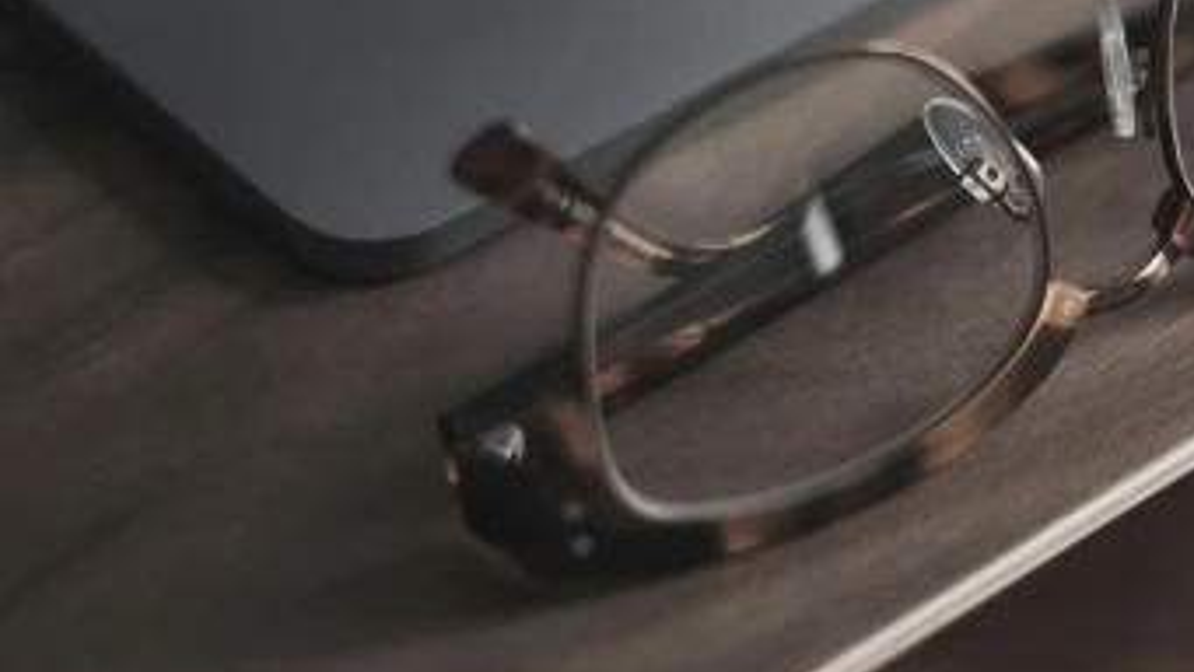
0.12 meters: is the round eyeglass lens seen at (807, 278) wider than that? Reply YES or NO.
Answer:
NO
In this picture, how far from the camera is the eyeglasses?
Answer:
0.51 meters
